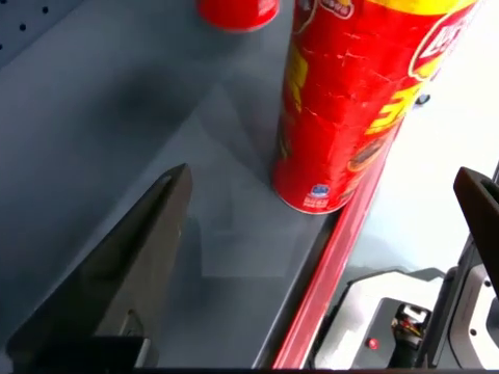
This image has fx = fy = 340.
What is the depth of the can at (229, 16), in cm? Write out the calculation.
True size ≈ 7.0 cm
Opposite edges: (201, 16), (274, 16)
Apparent size = 274 − 201 = 73 px
Distance from the camera = focal length × true size ÷ apparent size = 340 × 7.0 ÷ 73 = 32.6 cm
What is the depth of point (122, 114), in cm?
27.8
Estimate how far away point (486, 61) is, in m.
1.703
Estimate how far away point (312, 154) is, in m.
0.192
